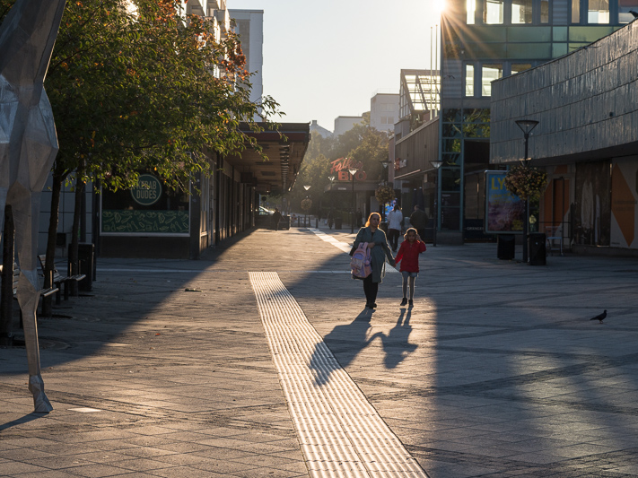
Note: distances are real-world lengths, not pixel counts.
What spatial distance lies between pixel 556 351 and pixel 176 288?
8.76 m

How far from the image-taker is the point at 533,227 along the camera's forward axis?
108 ft

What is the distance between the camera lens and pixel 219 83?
1222 centimetres

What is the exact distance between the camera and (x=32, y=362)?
5408 millimetres

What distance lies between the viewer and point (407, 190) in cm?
6376

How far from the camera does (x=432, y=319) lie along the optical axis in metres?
11.8

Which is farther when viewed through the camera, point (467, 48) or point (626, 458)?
point (467, 48)

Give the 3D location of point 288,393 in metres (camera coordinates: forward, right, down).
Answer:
(6.57, -0.24, 1.22)

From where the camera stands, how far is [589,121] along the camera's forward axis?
25842mm

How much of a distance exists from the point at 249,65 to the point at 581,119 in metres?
55.6

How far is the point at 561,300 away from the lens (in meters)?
14.2

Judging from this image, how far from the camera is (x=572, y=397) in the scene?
21.5ft

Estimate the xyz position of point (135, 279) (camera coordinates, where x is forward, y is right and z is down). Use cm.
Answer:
(1765, -387, 85)

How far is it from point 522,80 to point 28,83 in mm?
28062

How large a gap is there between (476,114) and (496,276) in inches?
902

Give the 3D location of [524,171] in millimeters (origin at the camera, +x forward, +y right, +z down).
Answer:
(24218, 6000, -1965)

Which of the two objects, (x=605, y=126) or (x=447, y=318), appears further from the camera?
(x=605, y=126)

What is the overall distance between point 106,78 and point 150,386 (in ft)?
14.2

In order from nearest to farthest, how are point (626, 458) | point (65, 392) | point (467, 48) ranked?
1. point (626, 458)
2. point (65, 392)
3. point (467, 48)

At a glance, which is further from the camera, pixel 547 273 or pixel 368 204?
pixel 368 204

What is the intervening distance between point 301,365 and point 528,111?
81.9 feet

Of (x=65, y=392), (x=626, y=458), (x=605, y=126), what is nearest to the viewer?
(x=626, y=458)

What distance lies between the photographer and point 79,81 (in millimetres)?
9750
